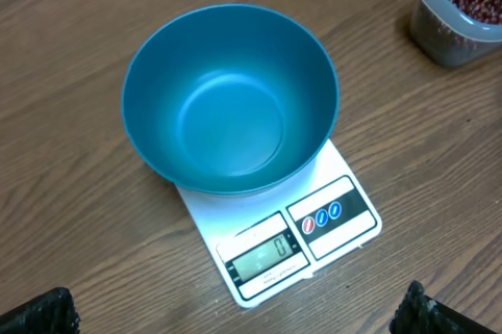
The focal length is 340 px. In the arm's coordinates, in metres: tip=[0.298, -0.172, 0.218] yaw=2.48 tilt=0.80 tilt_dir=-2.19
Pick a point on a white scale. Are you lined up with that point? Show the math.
White scale: pixel (278, 232)
Going straight down, the gripper lands at: (248, 308)
Gap right in the image ≈ 0.027 m
Gap up in the image ≈ 0.066 m
Image right, in the arm's axes = (cos(yaw), sin(yaw)) = (cos(2.48), sin(2.48)) = (-0.789, 0.614)
Image up, in the arm's axes = (-sin(yaw), cos(yaw)) = (-0.614, -0.789)
Move = gap right * image right + gap up * image up = 0.027 * (-0.789, 0.614) + 0.066 * (-0.614, -0.789) = (-0.062, -0.035) m
Goal = tip + move = (0.298, -0.172) + (-0.062, -0.035) = (0.236, -0.207) m
Distance to move = sqrt((-0.062)^2 + (-0.035)^2) = 0.071 m
Lined up (within 0.02 m)? 0.071 >= 0.02, so no
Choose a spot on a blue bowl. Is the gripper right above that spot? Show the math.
Blue bowl: pixel (232, 90)
Going straight down, the gripper lands at: (248, 308)
Gap right in the image ≈ -0.016 m
Gap up in the image ≈ 0.200 m
Image right, in the arm's axes = (cos(yaw), sin(yaw)) = (cos(2.48), sin(2.48)) = (-0.789, 0.614)
Image up, in the arm's axes = (-sin(yaw), cos(yaw)) = (-0.614, -0.789)
Move = gap right * image right + gap up * image up = -0.016 * (-0.789, 0.614) + 0.200 * (-0.614, -0.789) = (-0.110, -0.168) m
Goal = tip + move = (0.298, -0.172) + (-0.110, -0.168) = (0.188, -0.340) m
Distance to move = sqrt((-0.110)^2 + (-0.168)^2) = 0.201 m
Lined up (within 0.02 m)? 0.201 >= 0.02, so no
